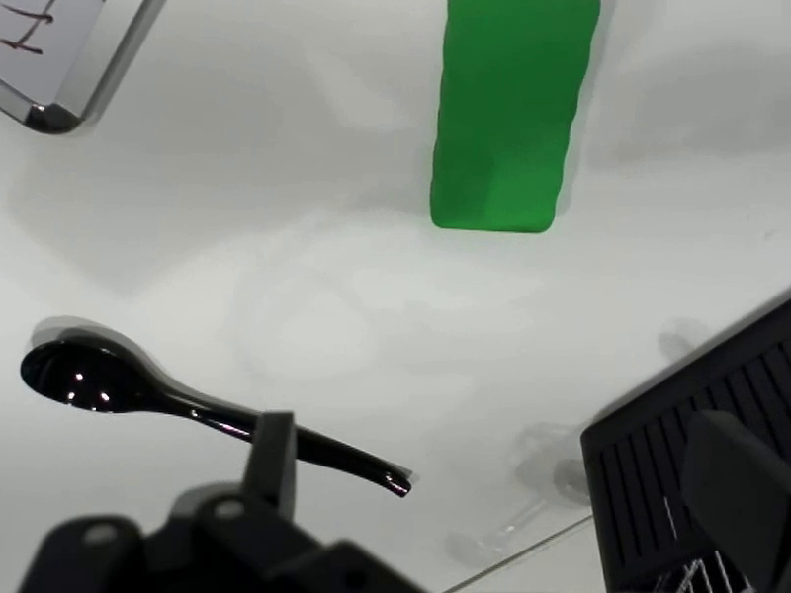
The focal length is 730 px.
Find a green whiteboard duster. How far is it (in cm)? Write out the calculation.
Position in the image: (515, 41)
Endpoints: (440, 106), (574, 118)
Apparent span = √((574 − 440)² + (118 − 106)²) = 135 px
True span ≈ 5.4 cm
Distance = focal length × true span / apparent span = 730 × 5.4 / 135 = 29.2 cm
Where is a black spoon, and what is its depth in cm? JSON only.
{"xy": [89, 372], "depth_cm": 41.3}
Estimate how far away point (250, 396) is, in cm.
44.1
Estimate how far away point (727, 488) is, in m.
0.14
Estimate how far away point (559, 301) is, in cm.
37.5
